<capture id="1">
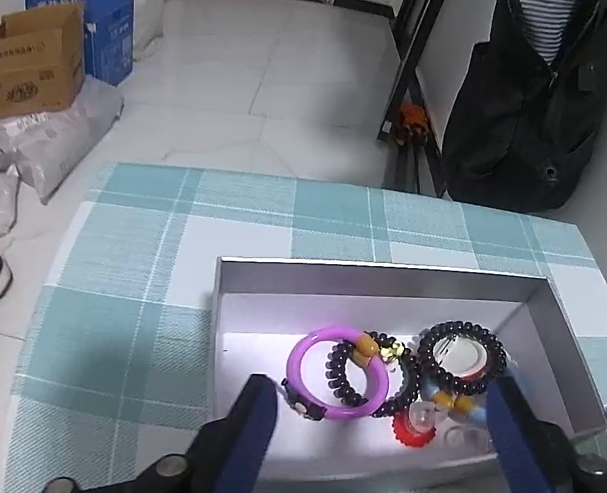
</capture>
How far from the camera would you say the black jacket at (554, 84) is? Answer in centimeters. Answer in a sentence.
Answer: I'd say 40 centimeters.
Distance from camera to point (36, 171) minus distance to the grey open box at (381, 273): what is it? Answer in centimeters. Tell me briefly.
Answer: Around 57 centimeters deeper.
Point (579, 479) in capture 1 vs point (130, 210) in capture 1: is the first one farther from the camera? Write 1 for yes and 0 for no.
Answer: 0
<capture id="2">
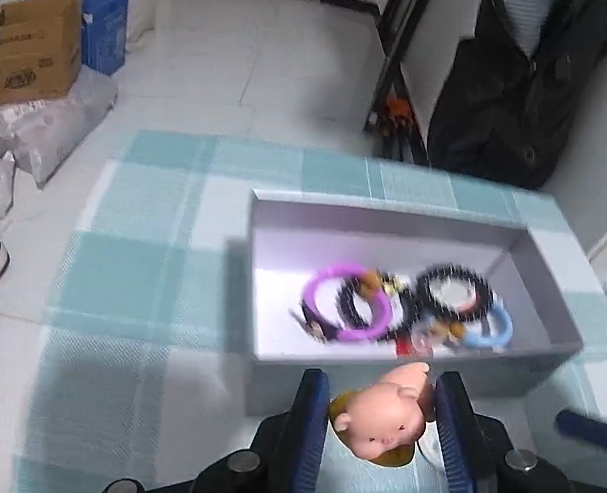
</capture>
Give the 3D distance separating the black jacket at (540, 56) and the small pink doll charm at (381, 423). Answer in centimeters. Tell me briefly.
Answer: Straight line: 54 centimeters.
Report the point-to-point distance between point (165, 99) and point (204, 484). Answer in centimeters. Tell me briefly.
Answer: roughly 124 centimeters
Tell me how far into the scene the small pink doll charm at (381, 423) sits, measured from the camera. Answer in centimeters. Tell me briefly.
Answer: About 10 centimeters from the camera.
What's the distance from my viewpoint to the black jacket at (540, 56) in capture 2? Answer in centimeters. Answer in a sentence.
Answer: It's roughly 44 centimeters from the lens.
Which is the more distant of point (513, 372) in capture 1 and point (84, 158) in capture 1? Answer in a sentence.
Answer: Point (84, 158) in capture 1 lies farther out.
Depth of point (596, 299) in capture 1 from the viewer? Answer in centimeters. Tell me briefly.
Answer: 28 centimeters from the camera.
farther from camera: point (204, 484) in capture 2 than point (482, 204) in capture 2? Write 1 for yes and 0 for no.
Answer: 0
